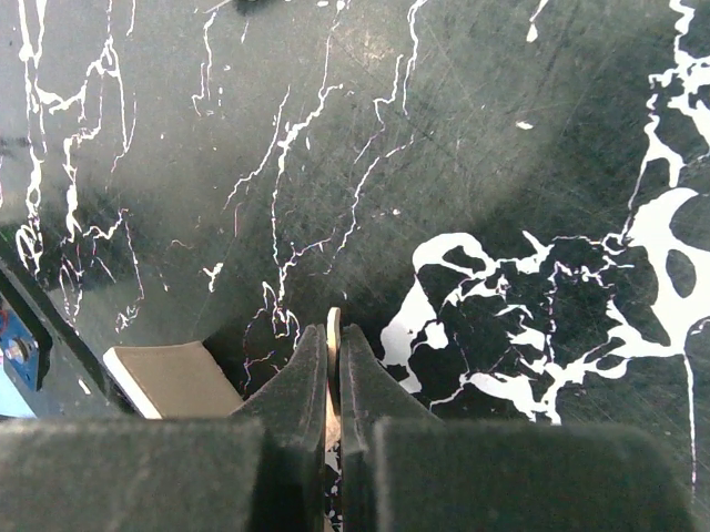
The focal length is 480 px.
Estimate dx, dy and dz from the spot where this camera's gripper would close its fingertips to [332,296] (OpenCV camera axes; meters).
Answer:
(-0.001, -0.011, 0.003)

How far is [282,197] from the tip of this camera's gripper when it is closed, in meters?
0.045

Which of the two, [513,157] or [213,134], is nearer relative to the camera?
[513,157]

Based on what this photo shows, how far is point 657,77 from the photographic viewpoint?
8.9 centimetres

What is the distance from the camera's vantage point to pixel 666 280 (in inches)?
3.87

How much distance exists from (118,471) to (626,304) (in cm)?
10.4

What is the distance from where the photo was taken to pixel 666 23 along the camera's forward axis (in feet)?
0.281

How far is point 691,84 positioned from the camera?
0.283 ft

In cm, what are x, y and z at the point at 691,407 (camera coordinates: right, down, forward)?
(7.2, 3.0, 10.3)

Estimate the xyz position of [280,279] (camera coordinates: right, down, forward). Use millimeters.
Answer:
(-26, 5, 164)

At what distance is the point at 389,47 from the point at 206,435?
4.18 inches

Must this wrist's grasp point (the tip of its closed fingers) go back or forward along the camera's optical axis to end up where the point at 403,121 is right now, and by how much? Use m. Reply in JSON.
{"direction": "back", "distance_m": 0.029}

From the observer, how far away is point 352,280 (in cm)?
14.5

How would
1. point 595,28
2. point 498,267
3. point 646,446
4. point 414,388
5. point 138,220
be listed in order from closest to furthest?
point 646,446 → point 595,28 → point 498,267 → point 414,388 → point 138,220

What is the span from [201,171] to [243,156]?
0.076ft

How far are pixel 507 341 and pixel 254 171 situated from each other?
3.62 inches

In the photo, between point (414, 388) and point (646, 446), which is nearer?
point (646, 446)

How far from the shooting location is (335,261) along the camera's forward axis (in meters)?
0.147

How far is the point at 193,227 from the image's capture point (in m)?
0.182

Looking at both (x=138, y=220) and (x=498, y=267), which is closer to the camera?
(x=498, y=267)

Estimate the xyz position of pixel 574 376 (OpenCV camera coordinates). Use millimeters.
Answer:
(52, 26, 116)

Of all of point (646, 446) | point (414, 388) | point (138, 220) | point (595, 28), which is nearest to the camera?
point (646, 446)

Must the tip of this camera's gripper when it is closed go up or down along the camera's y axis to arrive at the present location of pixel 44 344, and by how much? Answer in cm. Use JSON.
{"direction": "down", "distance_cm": 3.3}

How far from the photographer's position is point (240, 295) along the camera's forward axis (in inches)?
7.02

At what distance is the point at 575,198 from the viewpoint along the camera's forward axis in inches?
4.06

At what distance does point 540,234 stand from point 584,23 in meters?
0.043

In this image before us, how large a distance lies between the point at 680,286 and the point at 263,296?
0.123 meters
